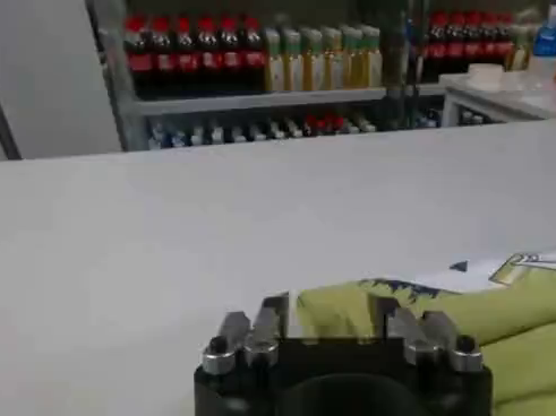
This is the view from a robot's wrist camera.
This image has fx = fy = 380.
nearer the camera, the surface at (515, 131) or the surface at (420, 60): surface at (515, 131)
estimated depth of the surface at (468, 226) (millimeters): 376
camera depth of the surface at (386, 130) (millimeters): 1439
the surface at (287, 74) camera range (millimeters): 1310
lens-to-surface at (238, 228) distance (millimeters): 397
the surface at (549, 83) depth estimate (millimeters): 929
